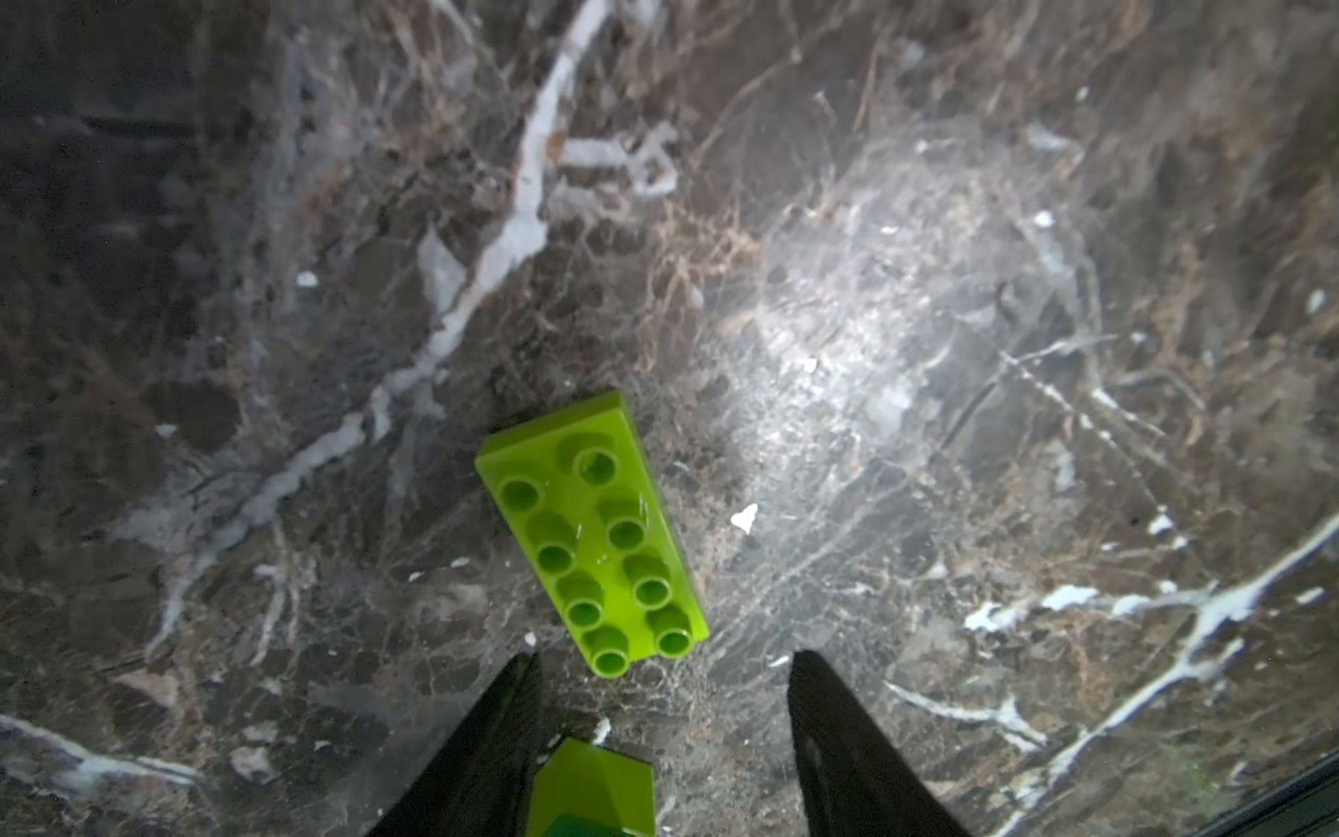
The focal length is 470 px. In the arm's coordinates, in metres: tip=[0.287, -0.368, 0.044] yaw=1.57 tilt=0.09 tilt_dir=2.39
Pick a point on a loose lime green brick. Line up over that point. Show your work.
Loose lime green brick: pixel (591, 531)
Where the gripper would land: (654, 615)
Error right in the picture ≈ -0.014 m
Error up in the picture ≈ 0.020 m
Picture right, in the arm's axes = (cos(yaw), sin(yaw)) = (cos(1.57), sin(1.57)) = (0.001, 1.000)
Picture up, in the arm's axes = (-sin(yaw), cos(yaw)) = (-1.000, 0.001)
Move = error right * picture right + error up * picture up = -0.014 * (0.001, 1.000) + 0.020 * (-1.000, 0.001) = (-0.020, -0.014) m
New position = tip + move = (0.287, -0.368) + (-0.020, -0.014) = (0.267, -0.382) m
Length of the move = sqrt((-0.020)^2 + (-0.014)^2) = 0.024 m
Lined up before the move (within 0.02 m)? 0.024 >= 0.02, so no
